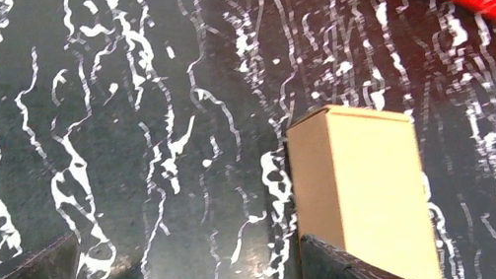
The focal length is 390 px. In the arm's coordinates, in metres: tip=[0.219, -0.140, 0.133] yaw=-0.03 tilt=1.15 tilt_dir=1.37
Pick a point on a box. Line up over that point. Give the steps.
Box: at (353, 157)
Spot straight below the gripper: (121, 261)
Gap right in the image ≈ 0.160 m
Gap up in the image ≈ 0.080 m
Image right, in the arm's axes = (cos(yaw), sin(yaw)) = (cos(-0.03), sin(-0.03)) = (1.000, -0.030)
Image up, in the arm's axes = (-sin(yaw), cos(yaw)) = (0.030, 1.000)
Move = gap right × image right + gap up × image up = 0.160 × (1.000, -0.030) + 0.080 × (0.030, 1.000) = (0.162, 0.075) m
Goal = tip + move = (0.219, -0.140) + (0.162, 0.075) = (0.381, -0.065) m
Length of the move = √(0.162² + 0.075²) = 0.179 m
Lined up already (within 0.02 m)? 0.179 ≥ 0.02, so no
